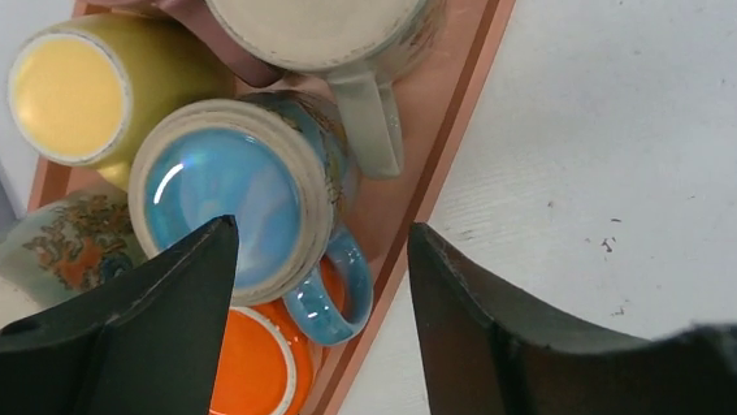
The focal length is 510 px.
Q1. Which side, left or right, should the arm veer to deliberately nudge the patterned orange mug @ 74,243?
A1. Left

Q2. Suppose the yellow mug @ 98,78 and a cup placed at the exact middle of the image trade positions. Which way does the cup travel, left or right?
A2. Left

